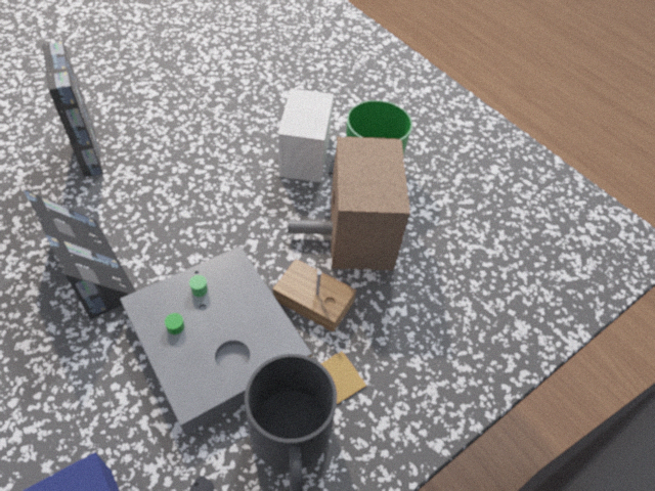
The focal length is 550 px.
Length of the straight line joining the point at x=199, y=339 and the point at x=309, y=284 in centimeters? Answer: 13.8
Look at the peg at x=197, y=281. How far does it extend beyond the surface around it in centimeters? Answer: 1.6
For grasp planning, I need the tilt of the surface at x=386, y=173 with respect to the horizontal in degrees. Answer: 0
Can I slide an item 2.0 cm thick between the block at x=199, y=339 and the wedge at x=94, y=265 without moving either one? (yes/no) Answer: No
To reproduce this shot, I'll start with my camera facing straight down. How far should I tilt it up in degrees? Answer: 37
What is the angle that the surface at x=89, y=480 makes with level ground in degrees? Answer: 0
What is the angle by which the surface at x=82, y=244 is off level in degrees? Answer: 58
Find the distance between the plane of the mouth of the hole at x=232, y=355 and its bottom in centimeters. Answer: 1.0
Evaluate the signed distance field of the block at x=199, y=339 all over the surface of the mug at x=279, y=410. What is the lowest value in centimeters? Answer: 0.7
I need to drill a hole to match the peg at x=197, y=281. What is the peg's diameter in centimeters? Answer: 1.8
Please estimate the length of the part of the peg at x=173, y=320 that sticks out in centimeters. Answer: 1.3
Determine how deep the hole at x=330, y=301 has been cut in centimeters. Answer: 0.4
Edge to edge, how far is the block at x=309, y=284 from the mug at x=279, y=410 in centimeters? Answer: 7.8
